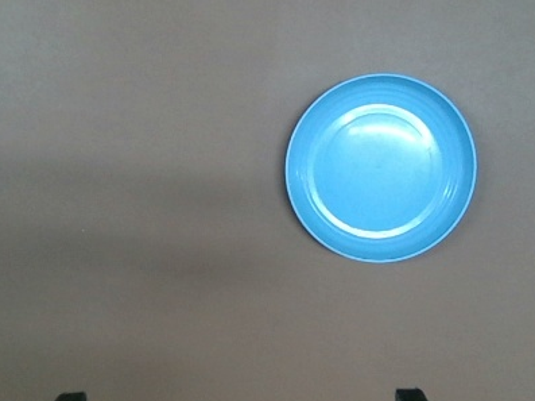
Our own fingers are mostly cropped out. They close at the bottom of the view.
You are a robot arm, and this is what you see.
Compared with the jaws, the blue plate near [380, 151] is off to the right.
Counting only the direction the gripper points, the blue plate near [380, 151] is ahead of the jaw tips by 40.2 cm.
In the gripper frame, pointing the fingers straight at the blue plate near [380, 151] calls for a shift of 12.4 cm to the right and 7.3 cm up.
